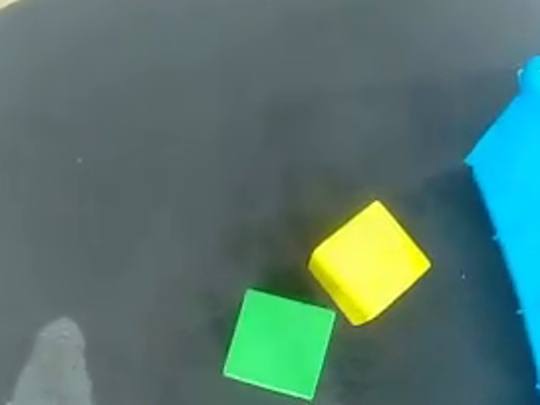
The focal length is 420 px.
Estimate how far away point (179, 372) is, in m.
0.156
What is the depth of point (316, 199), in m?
0.169
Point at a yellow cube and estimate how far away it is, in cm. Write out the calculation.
Pixel: (366, 259)
Edges: (339, 229), (396, 298)
Size in the image = √((396 - 339)² + (298 - 229)²) = 89 px
Physical size ≈ 2.9 cm
Depth = focal length · physical size / size in the image = 420 · 2.9 / 89 = 13.7 cm
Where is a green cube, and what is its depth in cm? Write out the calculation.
Pixel: (282, 344)
Edges: (232, 331), (324, 356)
Size in the image = √((324 - 232)² + (356 - 331)²) = 95 px
Physical size ≈ 2.9 cm
Depth = focal length · physical size / size in the image = 420 · 2.9 / 95 = 12.8 cm
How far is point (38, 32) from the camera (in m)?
0.200
